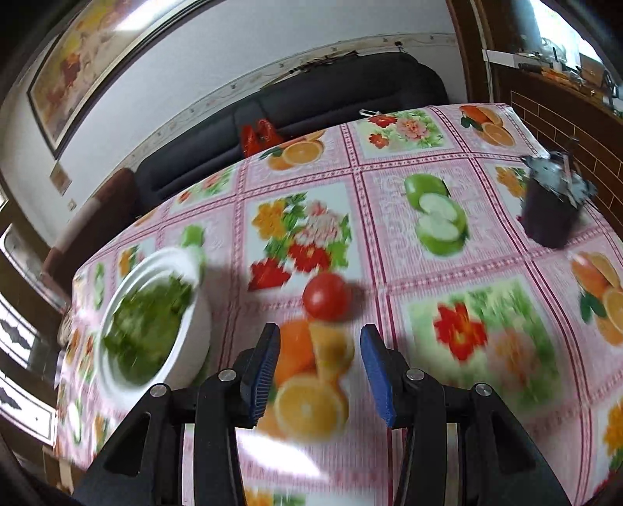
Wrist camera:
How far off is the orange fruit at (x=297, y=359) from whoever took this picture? 6.0 inches.
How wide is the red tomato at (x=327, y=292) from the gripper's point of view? 1.2 inches.
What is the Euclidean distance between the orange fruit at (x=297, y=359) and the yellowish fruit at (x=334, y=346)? 1.0 inches.
